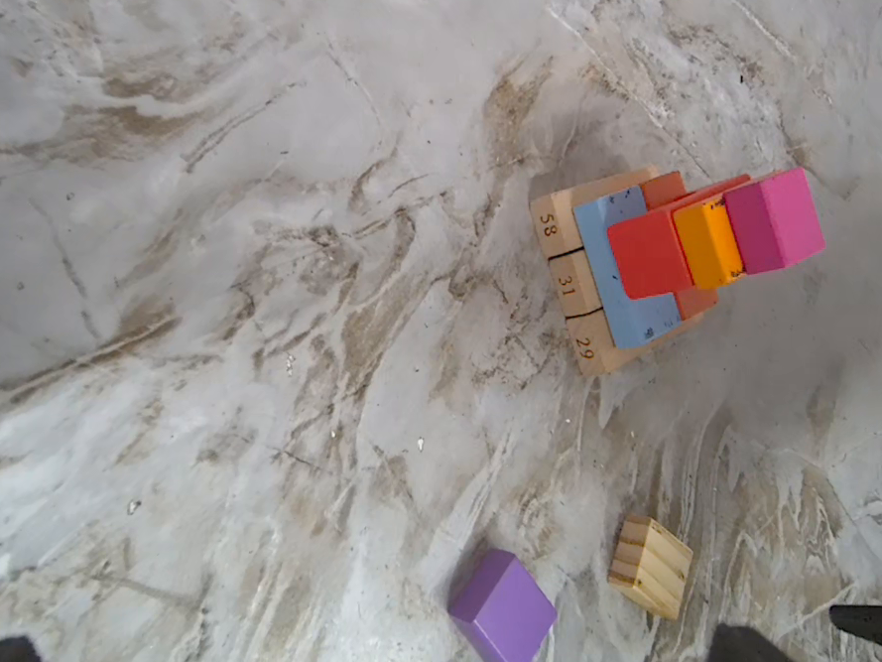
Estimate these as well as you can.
> Measure the width of the tan cube at (653, 560) from the image. Answer in a sentence.
The breadth of the tan cube at (653, 560) is about 3.4 centimeters.
> Would a 2 centimeters slot accommodate the purple cube at (501, 609) widthwise?
No.
> Judging by the image, how wide do you think the magenta cube at (772, 208) is? Answer in a sentence.
The breadth of the magenta cube at (772, 208) is about 3.2 centimeters.
> Depth comparison between the magenta cube at (772, 208) and the light blue block: which is farther? Answer in a sentence.
Depth comparison of the magenta cube at (772, 208) and the light blue block: the farther is the light blue block.
> Distance of the tan cube at (653, 560) from the lens? Answer in a sentence.
The tan cube at (653, 560) has a depth from the camera of 28.7 centimeters.
